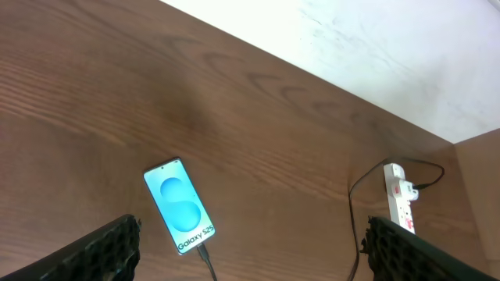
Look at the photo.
Looking at this photo, is the white adapter or the phone farther from where the picture was taken?
the white adapter
Roughly how long would you say the phone is? Roughly is fine.
about 6 inches
Does a 1 inch opening suffice to grasp the phone across its width? Write 1 for yes and 0 for no.
0
